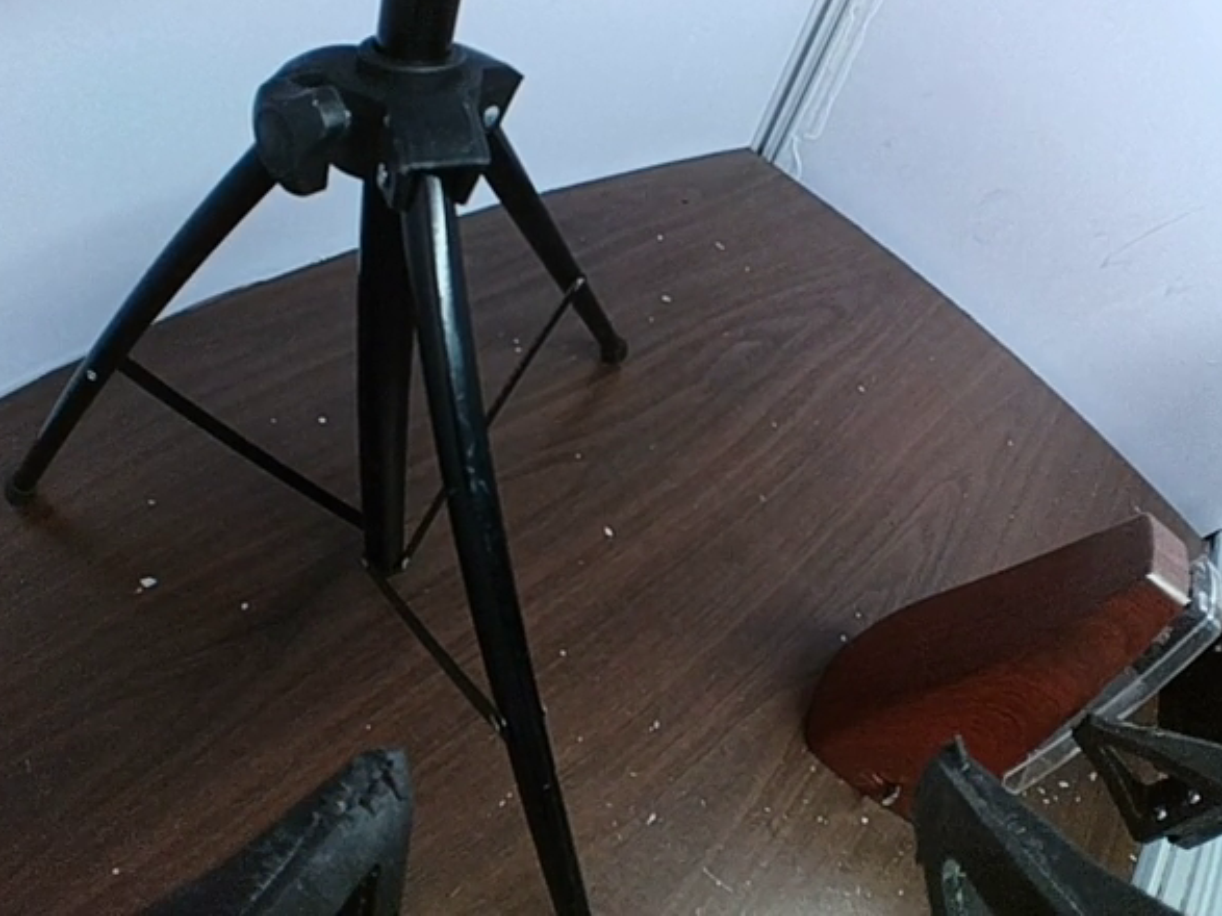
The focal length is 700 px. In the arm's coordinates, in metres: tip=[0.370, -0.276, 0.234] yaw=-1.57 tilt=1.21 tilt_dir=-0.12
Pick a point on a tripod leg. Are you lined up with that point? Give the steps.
Tripod leg: at (246, 186)
Spot straight below the gripper: (514, 902)
Offset right in the image ≈ -0.120 m
Offset up in the image ≈ 0.134 m
Image right, in the arm's axes = (cos(yaw), sin(yaw)) = (cos(-1.57), sin(-1.57)) = (0.001, -1.000)
Image up, in the arm's axes = (-sin(yaw), cos(yaw)) = (1.000, 0.001)
Move = offset right · image right + offset up · image up = -0.120 · (0.001, -1.000) + 0.134 · (1.000, 0.001) = (0.134, 0.120) m
New position = tip + move = (0.370, -0.276) + (0.134, 0.120) = (0.504, -0.156) m
Length of the move = √(0.134² + 0.120²) = 0.180 m
Lined up (within 0.02 m)? 0.180 ≥ 0.02, so no
